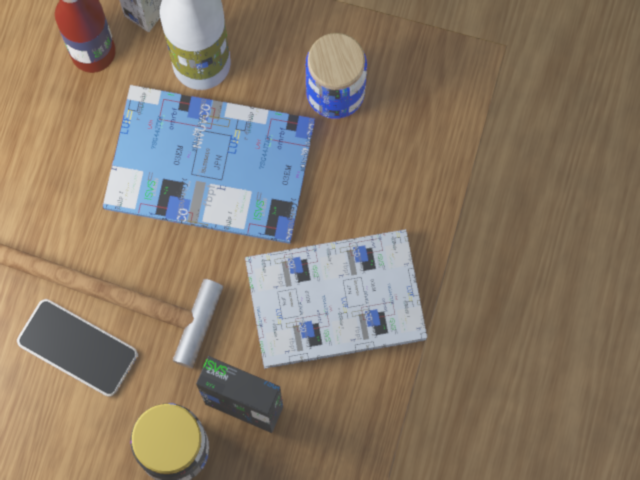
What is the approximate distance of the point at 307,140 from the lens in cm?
228.1

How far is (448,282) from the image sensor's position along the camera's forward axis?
311.3 centimetres

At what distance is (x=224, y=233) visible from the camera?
2263 millimetres

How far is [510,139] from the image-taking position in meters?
3.174

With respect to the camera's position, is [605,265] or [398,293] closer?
[398,293]

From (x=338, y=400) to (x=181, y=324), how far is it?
218 millimetres

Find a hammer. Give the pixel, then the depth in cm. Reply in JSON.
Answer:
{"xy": [128, 298], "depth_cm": 221.7}

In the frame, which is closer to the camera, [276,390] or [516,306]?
[276,390]

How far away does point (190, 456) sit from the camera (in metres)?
2.088

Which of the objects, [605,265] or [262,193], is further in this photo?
[605,265]

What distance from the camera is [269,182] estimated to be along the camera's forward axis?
89.27 inches

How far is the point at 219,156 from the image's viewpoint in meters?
2.276

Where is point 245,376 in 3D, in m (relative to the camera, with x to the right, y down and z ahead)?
(-0.086, 0.158, 2.045)

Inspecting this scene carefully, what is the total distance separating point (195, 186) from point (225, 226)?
6.6 cm

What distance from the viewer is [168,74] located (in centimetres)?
231.3

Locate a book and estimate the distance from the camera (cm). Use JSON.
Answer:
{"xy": [335, 298], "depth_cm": 222.6}

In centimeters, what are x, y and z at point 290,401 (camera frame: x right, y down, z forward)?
(-3.7, 20.2, 221.2)

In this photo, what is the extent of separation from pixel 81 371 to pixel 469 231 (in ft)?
3.593

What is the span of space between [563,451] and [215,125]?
1.070 metres
